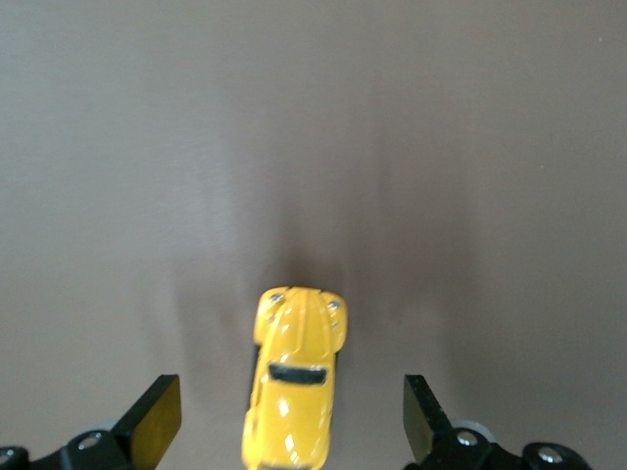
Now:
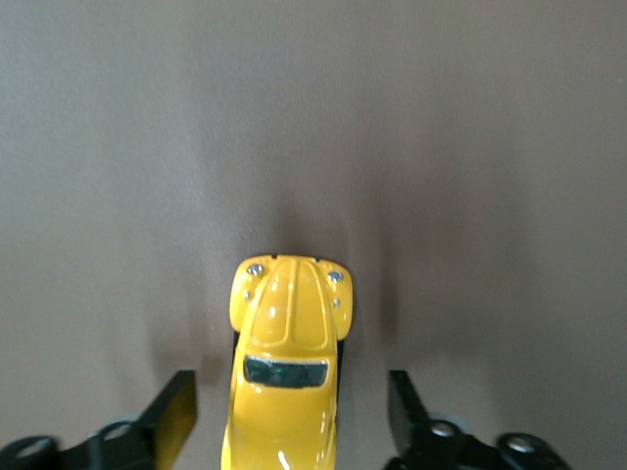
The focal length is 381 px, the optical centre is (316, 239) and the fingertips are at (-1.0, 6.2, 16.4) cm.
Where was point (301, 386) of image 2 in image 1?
[308, 385]
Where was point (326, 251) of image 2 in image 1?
[327, 284]
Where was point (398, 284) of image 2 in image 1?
[381, 310]
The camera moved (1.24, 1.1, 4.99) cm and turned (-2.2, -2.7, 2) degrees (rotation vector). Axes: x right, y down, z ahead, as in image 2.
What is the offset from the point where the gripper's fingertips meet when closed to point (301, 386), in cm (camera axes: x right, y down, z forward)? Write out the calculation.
Same point in image 1: (308, 385)
Lens distortion: small
Without the rotation = (308, 385) rotated by (2.2, 2.7, -2) degrees = (331, 368)
Parallax in x = 331 − 301 = 30 px
Pixels from centre = 331 − 316 = 15 px
Depth = (focal length × move right − pixels from centre × move ahead) ÷ parallax = (381 × 1.24 − 15 × 4.99) ÷ 30 = (472.44 − 74.85) ÷ 30 = 397.59 ÷ 30 = 13.3 cm
Right of the camera = (x − centre x) × depth ÷ focal length = (301 − 316) × 13.3 ÷ 381 = -0.5 cm
Down from the camera = (y − centre y) × depth ÷ focal length = (386 − 239) × 13.3 ÷ 381 = 5.1 cm
From the fingertips = (right, down, depth) − fingertips = (-0.5, 5.1, 13.3) − (-1.0, 6.2, 16.4) = (0.5, -1.1, -3.1) cm
Is that point where the fingertips would close? maybe
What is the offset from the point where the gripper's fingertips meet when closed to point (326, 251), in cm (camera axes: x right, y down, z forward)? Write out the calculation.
Same point in image 1: (327, 284)
Lens distortion: small
Without the rotation = (327, 284) rotated by (2.2, 2.7, -2) degrees = (346, 269)
Parallax in x = 346 − 326 = 20 px
Pixels from centre = 346 − 316 = 30 px
Depth = (focal length × move right − pixels from centre × move ahead) ÷ parallax = (381 × 1.24 − 30 × 4.99) ÷ 20 = (472.44 − 149.7) ÷ 20 = 322.74 ÷ 20 = 16.1 cm
Right of the camera = (x − centre x) × depth ÷ focal length = (326 − 316) × 16.1 ÷ 381 = 0.4 cm
Down from the camera = (y − centre y) × depth ÷ focal length = (251 − 239) × 16.1 ÷ 381 = 0.5 cm
From the fingertips = (right, down, depth) − fingertips = (0.4, 0.5, 16.1) − (-1.0, 6.2, 16.4) = (1.4, -5.7, -0.3) cm
Is that point where the fingertips would close? no
